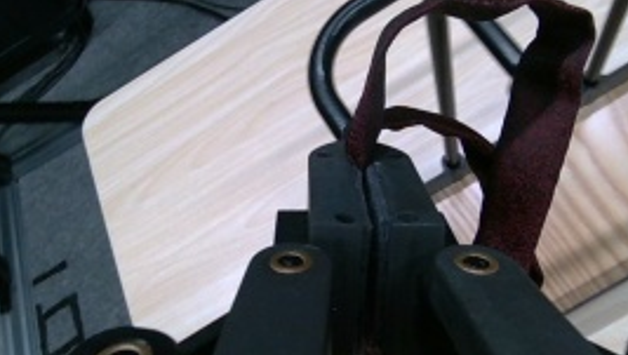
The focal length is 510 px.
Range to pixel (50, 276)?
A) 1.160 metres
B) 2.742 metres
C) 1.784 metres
A) 1.160 metres
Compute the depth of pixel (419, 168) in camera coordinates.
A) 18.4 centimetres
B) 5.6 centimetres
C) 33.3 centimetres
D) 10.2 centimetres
C) 33.3 centimetres
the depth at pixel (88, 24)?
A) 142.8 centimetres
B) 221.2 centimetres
A) 142.8 centimetres
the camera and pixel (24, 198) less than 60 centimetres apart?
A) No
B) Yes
A) No
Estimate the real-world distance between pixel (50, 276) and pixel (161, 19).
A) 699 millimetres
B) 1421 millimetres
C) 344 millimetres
A) 699 millimetres
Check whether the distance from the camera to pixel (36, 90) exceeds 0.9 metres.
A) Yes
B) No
A) Yes
